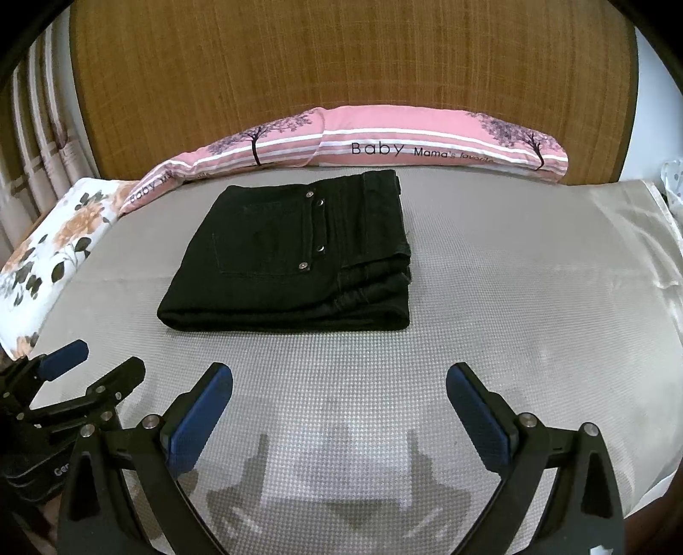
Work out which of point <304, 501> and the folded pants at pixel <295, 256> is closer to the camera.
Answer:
Of the folded pants at pixel <295, 256> and point <304, 501>, the one nearer the lens is point <304, 501>.
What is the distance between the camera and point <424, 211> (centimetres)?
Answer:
In this image, the depth of point <424, 211> is roughly 35.0 centimetres.
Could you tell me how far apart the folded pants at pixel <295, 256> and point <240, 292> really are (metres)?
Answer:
The Euclidean distance from the folded pants at pixel <295, 256> to point <240, 292> measures 0.065 metres.
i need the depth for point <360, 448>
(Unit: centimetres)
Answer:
The depth of point <360, 448> is 16.5 centimetres.
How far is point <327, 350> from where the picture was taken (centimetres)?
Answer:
Looking through the camera, point <327, 350> is about 22.2 centimetres away.
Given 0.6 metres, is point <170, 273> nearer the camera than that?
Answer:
Yes
